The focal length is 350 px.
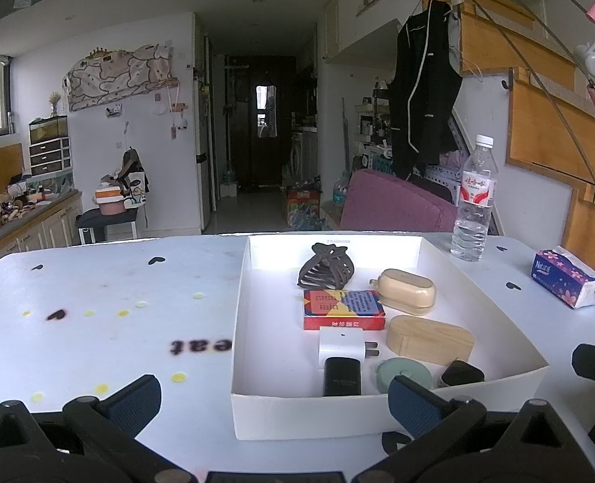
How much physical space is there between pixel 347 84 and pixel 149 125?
1.546 m

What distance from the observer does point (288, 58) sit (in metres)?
3.949

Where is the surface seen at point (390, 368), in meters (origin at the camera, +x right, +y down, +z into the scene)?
(0.081, 0.107, 0.274)

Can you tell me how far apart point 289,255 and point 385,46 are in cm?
167.6

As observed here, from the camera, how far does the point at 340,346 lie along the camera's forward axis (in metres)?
0.283

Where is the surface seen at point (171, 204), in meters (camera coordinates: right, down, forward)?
(-1.009, -0.322, 2.669)

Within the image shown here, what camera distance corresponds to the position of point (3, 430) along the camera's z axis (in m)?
0.055

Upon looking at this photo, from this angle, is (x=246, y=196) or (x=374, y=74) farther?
(x=246, y=196)

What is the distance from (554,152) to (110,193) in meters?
2.142

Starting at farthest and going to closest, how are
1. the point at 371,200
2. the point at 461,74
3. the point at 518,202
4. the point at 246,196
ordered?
the point at 246,196 → the point at 371,200 → the point at 461,74 → the point at 518,202

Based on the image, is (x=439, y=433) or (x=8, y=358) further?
(x=8, y=358)

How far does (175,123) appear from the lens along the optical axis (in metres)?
2.466

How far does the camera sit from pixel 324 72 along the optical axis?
8.188ft

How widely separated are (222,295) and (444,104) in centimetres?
88.3

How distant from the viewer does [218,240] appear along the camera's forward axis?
23.72 inches

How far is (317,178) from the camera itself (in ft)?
9.877

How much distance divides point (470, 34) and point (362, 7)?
97.2 cm

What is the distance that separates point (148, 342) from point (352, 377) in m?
0.207

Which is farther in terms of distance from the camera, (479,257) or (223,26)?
(223,26)

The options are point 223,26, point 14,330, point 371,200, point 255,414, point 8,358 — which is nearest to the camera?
point 255,414

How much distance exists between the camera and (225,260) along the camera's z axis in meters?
0.520

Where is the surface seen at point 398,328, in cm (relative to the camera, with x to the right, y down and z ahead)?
(9.9, 8.1, 31.7)

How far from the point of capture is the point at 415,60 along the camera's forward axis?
103.6 cm
